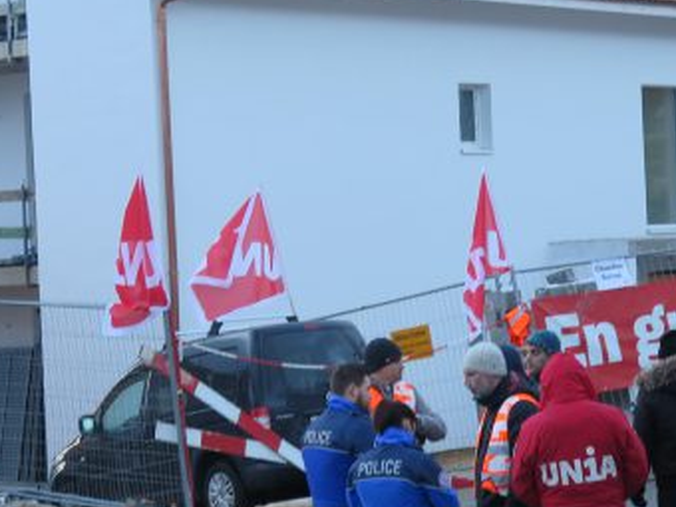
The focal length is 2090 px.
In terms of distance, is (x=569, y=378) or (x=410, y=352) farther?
(x=410, y=352)

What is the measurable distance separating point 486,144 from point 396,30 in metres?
2.05

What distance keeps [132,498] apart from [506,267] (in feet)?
14.0

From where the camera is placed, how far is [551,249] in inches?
1047

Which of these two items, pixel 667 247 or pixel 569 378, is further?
pixel 667 247

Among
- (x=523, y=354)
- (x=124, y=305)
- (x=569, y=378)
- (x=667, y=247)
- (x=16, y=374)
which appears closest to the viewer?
(x=569, y=378)

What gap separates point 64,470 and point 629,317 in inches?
223

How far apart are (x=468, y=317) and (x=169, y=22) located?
489 centimetres

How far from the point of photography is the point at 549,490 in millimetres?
9635

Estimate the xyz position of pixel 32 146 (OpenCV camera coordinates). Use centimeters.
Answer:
(-365, -129, 2545)

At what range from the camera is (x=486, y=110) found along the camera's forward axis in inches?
1033

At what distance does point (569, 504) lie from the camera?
31.5ft

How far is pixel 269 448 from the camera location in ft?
59.6

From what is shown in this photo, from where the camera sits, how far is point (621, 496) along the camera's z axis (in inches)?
380

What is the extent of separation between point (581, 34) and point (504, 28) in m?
1.52

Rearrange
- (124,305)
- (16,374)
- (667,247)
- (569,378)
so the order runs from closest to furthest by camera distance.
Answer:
(569,378), (124,305), (16,374), (667,247)

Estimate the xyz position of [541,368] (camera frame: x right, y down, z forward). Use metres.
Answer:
(1.09, 0.62, 11.22)

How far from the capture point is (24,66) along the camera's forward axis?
989 inches

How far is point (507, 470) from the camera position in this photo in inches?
411

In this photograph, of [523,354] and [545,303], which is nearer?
[523,354]

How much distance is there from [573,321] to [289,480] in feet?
12.0

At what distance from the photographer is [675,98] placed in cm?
2895

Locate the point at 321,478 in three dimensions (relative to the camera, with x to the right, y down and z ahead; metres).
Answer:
(-0.08, 1.13, 10.59)
